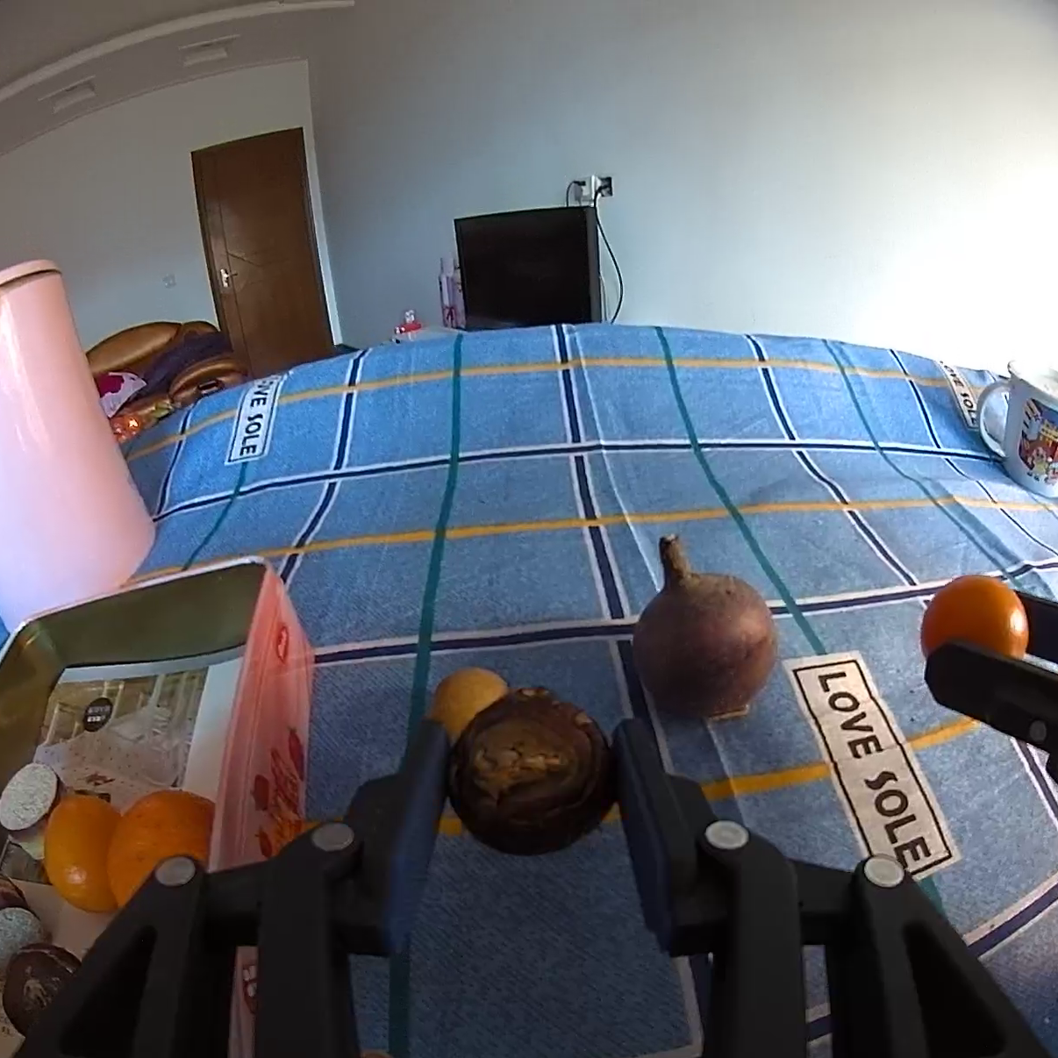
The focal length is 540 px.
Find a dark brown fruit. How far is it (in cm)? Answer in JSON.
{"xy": [532, 765], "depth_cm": 10.7}
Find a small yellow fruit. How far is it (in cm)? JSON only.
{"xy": [468, 689], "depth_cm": 16.4}
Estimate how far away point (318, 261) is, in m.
3.436
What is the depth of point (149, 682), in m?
0.197
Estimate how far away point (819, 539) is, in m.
0.254
